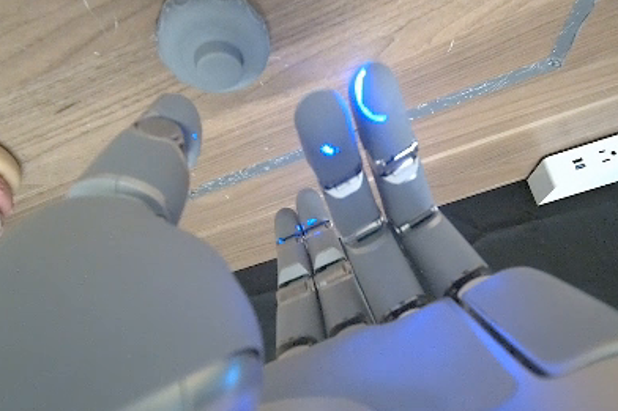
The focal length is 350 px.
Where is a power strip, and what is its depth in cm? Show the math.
Location: (598, 164)
Edges: (586, 143), (600, 187)
Size in pixels = √((600 − 586)² + (187 − 143)²) = 46 px
Actual size ≈ 6.5 cm
Depth = focal length × actual size ÷ size in pixels = 350 × 6.5 ÷ 46 = 49.5 cm
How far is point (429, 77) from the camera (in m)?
0.284
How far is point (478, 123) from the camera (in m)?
0.366
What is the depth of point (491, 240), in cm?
53.8
